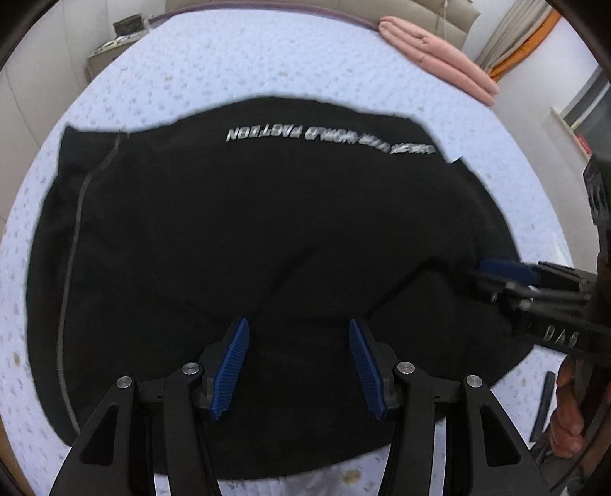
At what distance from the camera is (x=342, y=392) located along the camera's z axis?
11.6 centimetres

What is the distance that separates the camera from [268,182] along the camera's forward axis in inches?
5.95

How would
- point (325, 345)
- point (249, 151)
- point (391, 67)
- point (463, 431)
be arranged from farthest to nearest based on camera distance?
point (391, 67), point (249, 151), point (325, 345), point (463, 431)

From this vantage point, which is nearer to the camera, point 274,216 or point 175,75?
point 274,216

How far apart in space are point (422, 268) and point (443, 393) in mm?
99

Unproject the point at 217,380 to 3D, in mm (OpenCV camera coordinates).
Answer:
(-29, 44, 67)

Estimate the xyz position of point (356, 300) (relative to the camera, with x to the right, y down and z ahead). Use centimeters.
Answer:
(3.0, 3.1, 13.5)

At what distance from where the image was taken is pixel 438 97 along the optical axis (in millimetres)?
562

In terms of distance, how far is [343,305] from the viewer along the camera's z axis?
0.13 m

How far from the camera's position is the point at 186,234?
0.441ft

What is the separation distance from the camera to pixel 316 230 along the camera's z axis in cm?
14.4

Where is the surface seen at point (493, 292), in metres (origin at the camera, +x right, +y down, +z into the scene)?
(0.116, 0.026, 0.112)

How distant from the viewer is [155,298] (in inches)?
4.71

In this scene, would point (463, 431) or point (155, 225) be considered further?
point (155, 225)

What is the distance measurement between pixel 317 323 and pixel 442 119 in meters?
0.61

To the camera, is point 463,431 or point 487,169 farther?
point 487,169

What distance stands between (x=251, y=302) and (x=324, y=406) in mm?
73

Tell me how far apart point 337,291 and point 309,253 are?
2.7 centimetres

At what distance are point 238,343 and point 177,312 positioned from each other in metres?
0.05

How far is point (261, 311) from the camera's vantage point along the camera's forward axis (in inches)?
5.00

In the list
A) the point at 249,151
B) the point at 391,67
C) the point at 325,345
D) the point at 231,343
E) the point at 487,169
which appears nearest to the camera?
the point at 231,343

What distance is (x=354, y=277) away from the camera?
13.9cm

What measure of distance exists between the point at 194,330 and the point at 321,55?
0.68 m
